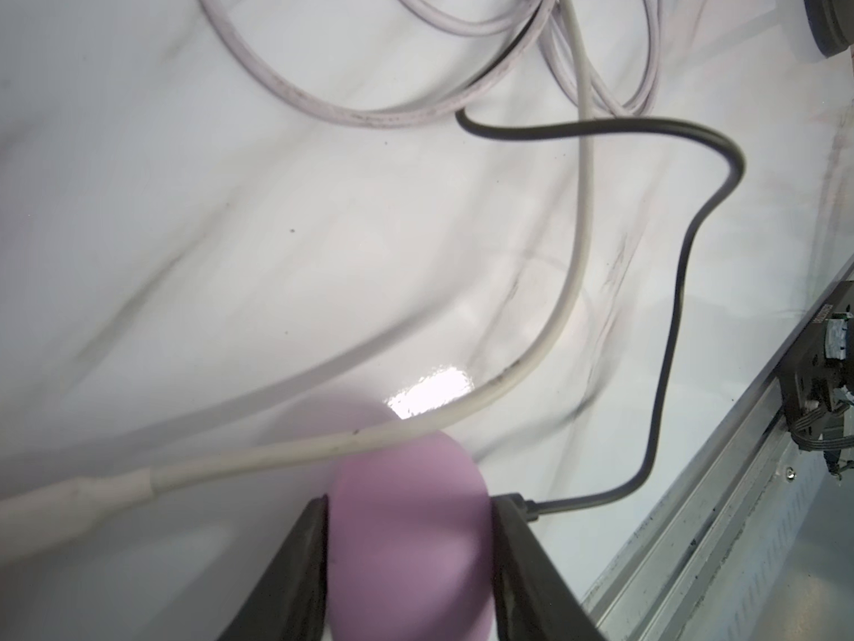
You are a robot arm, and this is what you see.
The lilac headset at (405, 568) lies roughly 19 mm from the fingertips.
